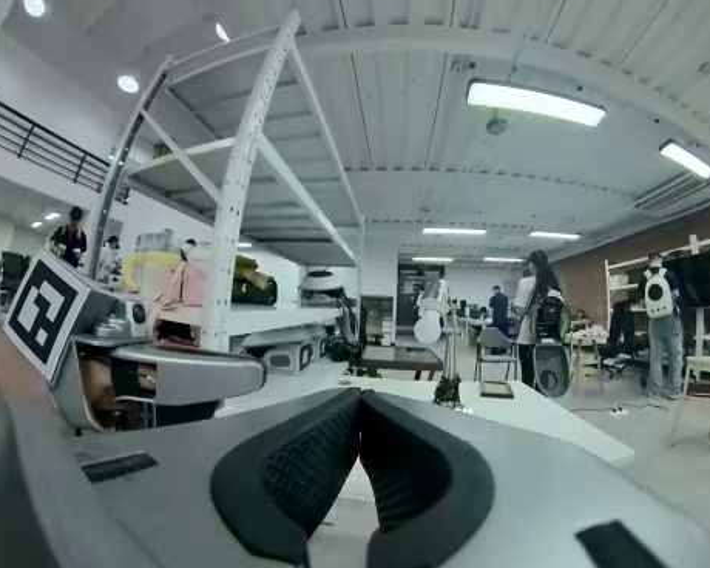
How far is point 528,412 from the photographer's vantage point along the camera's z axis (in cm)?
54.1

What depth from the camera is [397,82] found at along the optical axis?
1536 mm

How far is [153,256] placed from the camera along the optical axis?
0.508 m

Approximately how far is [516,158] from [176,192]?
3.333 meters

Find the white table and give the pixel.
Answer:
[565,425]

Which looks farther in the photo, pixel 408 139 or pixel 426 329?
pixel 408 139

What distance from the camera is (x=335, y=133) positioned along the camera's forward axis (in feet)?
7.388

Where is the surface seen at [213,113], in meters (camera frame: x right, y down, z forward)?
(-0.645, -0.755, 0.804)

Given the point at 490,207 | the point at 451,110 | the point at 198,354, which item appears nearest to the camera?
the point at 198,354

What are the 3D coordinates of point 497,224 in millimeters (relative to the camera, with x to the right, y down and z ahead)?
(3092, -1265, 4438)

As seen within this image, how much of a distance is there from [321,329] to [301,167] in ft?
3.785

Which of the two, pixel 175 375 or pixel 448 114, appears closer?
pixel 175 375

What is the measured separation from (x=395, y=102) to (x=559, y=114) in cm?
140.0

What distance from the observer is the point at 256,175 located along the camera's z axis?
668 mm

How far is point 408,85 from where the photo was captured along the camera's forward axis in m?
1.554

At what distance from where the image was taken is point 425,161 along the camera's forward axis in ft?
8.683

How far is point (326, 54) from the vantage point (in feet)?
3.783

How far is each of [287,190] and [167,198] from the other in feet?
1.799
